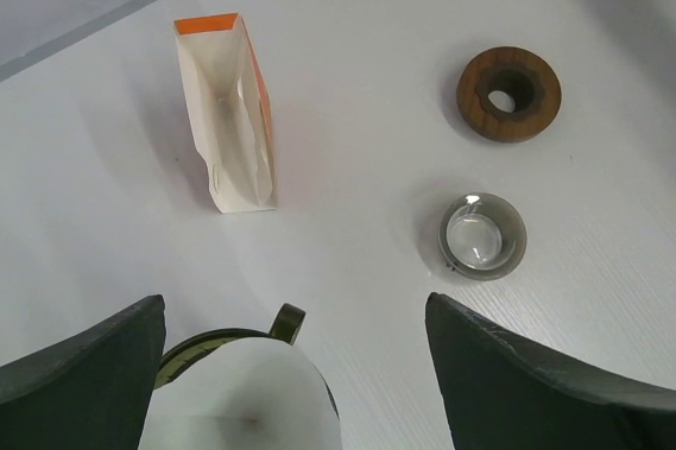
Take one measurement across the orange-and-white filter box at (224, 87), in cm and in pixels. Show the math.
True size: about 17.7 cm
Endpoints: (210, 16), (249, 211)
Apparent size = sqrt((249 - 210)^2 + (211 - 16)^2) = 199 px
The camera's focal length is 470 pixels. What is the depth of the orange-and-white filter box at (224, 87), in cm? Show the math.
Distance = focal length * true size / apparent size = 470 * 17.7 / 199 = 41.8 cm
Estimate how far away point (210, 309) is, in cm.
44.2
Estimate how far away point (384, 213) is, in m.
0.456
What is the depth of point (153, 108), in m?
0.486
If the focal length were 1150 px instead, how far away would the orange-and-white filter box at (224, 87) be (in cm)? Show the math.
Distance = focal length * true size / apparent size = 1150 * 17.7 / 199 = 102.3 cm
